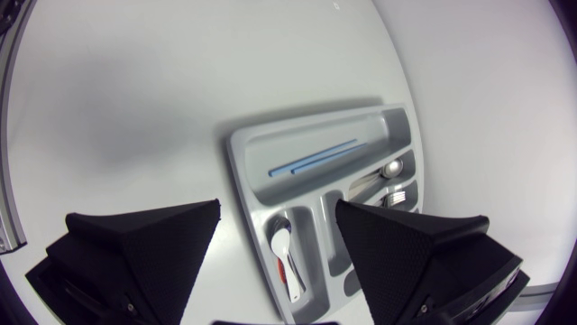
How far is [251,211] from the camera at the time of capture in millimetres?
192

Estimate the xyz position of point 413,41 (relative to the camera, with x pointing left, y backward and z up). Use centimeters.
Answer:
(-41.4, -47.0, 34.3)

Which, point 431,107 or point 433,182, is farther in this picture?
point 433,182

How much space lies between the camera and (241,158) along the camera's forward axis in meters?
0.19

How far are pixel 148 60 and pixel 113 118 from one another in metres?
0.07

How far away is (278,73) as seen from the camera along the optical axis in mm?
264

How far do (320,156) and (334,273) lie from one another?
6.62 inches

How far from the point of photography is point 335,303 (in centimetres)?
23.2

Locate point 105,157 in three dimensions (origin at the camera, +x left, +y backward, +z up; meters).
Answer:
(0.171, -0.147, -0.005)

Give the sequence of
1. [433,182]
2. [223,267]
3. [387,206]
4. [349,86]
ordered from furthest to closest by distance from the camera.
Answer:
[433,182], [387,206], [349,86], [223,267]

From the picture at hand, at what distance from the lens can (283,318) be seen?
0.665 feet

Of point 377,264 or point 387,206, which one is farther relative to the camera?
point 387,206

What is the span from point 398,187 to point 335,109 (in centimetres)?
18.9

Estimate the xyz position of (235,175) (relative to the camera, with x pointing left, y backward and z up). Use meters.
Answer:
(0.043, -0.193, -0.023)

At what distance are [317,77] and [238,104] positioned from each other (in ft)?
0.47

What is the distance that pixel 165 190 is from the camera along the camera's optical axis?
0.586 feet

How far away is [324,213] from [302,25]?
0.993 ft

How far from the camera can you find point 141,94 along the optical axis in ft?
0.56

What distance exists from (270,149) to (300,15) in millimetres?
249

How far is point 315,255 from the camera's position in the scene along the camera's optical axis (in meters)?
0.23

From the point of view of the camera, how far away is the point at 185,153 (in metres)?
0.19

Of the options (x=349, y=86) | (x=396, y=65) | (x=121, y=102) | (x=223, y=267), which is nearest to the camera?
(x=121, y=102)

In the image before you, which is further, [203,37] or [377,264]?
[203,37]
